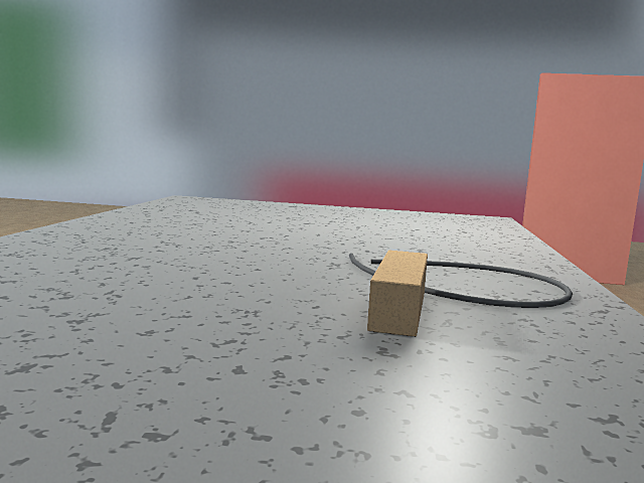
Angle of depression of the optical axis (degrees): 11 degrees
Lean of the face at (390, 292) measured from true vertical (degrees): 0 degrees
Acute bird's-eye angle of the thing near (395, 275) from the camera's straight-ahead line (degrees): 12 degrees
